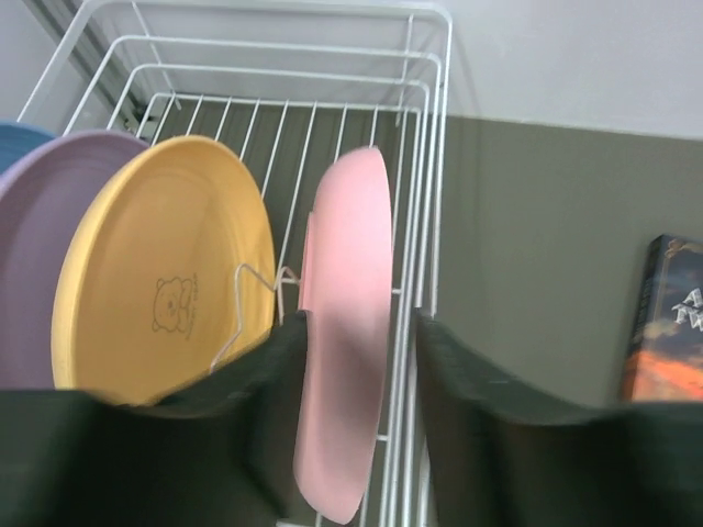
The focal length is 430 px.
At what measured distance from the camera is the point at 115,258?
0.206 m

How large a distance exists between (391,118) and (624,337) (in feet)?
0.955

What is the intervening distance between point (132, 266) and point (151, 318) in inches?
1.36

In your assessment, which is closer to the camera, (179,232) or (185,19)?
(179,232)

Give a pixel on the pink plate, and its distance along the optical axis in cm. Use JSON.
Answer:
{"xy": [349, 242], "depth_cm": 14.7}

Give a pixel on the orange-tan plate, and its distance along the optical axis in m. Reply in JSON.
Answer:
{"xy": [165, 273], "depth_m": 0.246}

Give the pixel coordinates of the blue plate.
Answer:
(20, 135)

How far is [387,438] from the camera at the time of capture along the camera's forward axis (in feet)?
1.025

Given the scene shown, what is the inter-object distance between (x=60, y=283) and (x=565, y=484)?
191mm

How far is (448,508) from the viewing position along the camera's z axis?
81mm

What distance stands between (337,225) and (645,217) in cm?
35.5

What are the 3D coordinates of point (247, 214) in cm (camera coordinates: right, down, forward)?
(-7.9, -3.6, 31.2)

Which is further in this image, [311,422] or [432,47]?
[432,47]

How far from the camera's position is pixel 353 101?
439mm

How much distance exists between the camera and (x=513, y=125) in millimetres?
430

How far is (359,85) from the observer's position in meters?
0.421

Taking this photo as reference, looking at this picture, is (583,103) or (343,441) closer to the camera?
(343,441)

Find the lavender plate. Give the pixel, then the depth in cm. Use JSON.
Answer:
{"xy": [38, 221], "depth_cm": 21.9}

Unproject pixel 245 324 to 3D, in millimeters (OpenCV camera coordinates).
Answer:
(-83, 45, 319)

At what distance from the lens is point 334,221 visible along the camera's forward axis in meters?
0.154

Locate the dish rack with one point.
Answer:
(426, 165)

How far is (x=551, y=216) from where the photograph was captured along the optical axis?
38.7 centimetres
